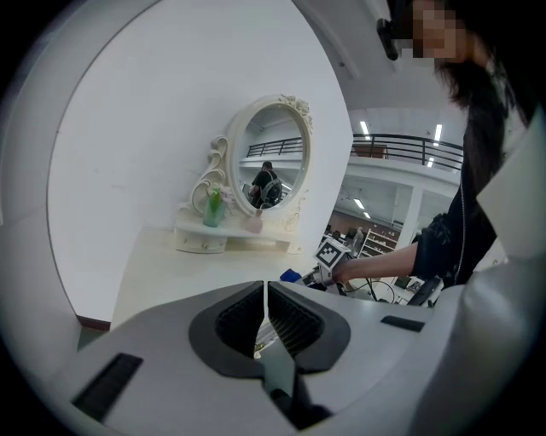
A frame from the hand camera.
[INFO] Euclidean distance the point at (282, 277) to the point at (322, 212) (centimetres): 82.9
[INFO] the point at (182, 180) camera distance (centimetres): 42.2
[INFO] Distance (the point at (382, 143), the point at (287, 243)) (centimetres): 366.7
